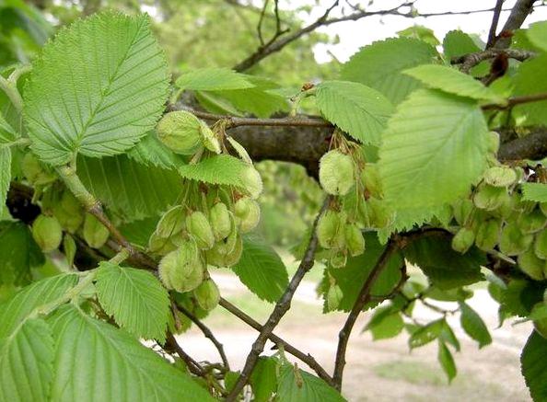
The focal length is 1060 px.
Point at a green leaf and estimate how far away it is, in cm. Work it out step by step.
Pixel: (96, 88)
Endpoints: (39, 155), (147, 18)
Apparent size = sqrt((147 - 39)^2 + (155 - 18)^2) = 174 px
Real size: about 6.5 cm
Distance from the camera = focal length * real size / apparent size = 1060 * 6.5 / 174 = 39.6 cm
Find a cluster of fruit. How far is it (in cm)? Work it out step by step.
Pixel: (202, 214)
Endpoints: (200, 306), (203, 122)
Apparent size = sqrt((203 - 200)^2 + (306 - 122)^2) = 184 px
Real size: about 6.6 cm
Distance from the camera = focal length * real size / apparent size = 1060 * 6.6 / 184 = 38.0 cm
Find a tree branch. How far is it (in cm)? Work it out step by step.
Pixel: (279, 309)
Endpoints: (231, 401), (329, 197)
Apparent size = sqrt((329 - 231)^2 + (401 - 197)^2) = 226 px
Real size: about 9.0 cm
Distance from the camera = focal length * real size / apparent size = 1060 * 9.0 / 226 = 42.2 cm
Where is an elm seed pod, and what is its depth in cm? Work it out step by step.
Pixel: (336, 172)
Endpoints: (334, 149), (339, 194)
Apparent size = sqrt((339 - 334)^2 + (194 - 149)^2) = 45 px
Real size: about 1.6 cm
Distance from the camera = focal length * real size / apparent size = 1060 * 1.6 / 45 = 37.7 cm
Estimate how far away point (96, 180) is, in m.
0.459
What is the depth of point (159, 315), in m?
0.377
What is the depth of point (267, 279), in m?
0.485
